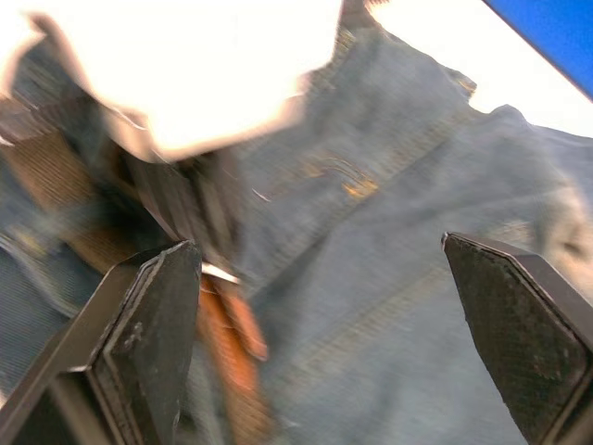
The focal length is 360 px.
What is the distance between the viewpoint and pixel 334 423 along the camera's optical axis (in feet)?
0.56

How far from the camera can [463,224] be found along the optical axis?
22.4cm

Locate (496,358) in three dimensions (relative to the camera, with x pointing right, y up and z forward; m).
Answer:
(0.043, -0.030, 0.078)

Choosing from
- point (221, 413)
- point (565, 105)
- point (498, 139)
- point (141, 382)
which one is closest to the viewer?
point (141, 382)

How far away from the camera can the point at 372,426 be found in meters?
0.17

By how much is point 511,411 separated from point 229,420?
11.7cm

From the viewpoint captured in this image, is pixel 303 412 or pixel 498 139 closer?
pixel 303 412

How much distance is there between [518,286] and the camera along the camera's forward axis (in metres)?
0.07

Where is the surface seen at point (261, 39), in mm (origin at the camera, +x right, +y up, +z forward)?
(-7, 35, 70)

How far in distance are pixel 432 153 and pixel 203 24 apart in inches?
7.89

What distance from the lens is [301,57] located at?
77 millimetres

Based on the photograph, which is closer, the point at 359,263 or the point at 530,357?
the point at 530,357

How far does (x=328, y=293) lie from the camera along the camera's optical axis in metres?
0.20

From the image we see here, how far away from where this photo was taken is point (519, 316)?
2.74 inches

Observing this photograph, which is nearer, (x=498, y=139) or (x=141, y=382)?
(x=141, y=382)

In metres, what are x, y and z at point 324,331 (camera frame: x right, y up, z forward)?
(0.014, -0.057, 0.187)

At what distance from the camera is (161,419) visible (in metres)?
0.07

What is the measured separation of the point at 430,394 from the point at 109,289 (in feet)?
0.58

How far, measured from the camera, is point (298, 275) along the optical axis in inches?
7.70

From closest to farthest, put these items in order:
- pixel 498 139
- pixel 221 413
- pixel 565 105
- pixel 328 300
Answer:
1. pixel 221 413
2. pixel 328 300
3. pixel 498 139
4. pixel 565 105

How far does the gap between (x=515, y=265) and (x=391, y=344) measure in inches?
5.24

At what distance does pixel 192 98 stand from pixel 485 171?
0.21 m

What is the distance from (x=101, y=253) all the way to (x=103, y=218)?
0.052ft
